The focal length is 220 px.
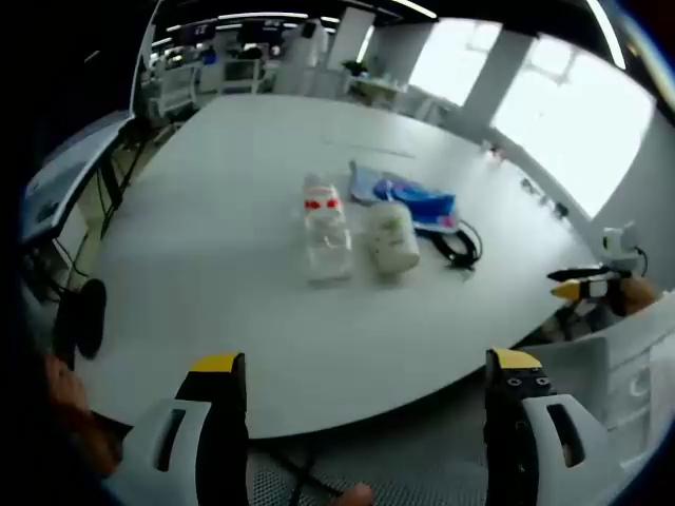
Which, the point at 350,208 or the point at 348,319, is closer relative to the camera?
the point at 348,319

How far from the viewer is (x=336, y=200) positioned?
0.282m

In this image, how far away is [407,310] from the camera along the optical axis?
0.277 m

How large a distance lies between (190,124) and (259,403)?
0.755 metres

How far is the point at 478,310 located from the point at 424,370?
146mm

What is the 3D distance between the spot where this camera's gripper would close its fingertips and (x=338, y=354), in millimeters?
106

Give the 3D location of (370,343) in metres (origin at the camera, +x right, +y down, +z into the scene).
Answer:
(0.012, 0.092, 0.235)

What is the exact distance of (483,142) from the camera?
46.94 inches

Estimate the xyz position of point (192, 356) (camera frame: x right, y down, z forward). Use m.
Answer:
(-0.167, 0.097, 0.163)

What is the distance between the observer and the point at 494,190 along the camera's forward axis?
0.717m

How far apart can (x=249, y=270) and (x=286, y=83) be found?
135.4cm

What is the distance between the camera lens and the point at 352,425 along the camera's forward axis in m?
0.175

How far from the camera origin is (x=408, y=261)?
277 mm

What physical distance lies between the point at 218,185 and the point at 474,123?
315.9cm

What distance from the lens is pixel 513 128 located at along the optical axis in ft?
6.087

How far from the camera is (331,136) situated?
0.562 metres

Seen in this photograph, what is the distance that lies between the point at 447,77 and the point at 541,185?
7.591 ft

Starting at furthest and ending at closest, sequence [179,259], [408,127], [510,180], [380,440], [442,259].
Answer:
[510,180]
[408,127]
[442,259]
[179,259]
[380,440]

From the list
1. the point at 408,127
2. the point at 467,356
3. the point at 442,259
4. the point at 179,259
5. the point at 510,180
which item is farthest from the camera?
the point at 510,180

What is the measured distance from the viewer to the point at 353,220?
35.4 cm

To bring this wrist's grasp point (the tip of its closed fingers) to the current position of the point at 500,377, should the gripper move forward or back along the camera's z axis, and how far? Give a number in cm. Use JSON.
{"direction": "back", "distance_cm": 5.5}

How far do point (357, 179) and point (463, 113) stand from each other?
3.131 metres

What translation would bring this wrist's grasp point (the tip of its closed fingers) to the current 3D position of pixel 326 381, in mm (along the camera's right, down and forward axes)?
(-30, 69, 72)

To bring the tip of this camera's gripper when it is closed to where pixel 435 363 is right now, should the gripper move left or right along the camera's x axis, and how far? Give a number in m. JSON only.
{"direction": "right", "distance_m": 0.093}

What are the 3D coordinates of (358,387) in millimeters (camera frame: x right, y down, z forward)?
(-1, 128, 200)

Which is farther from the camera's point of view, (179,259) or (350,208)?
(350,208)
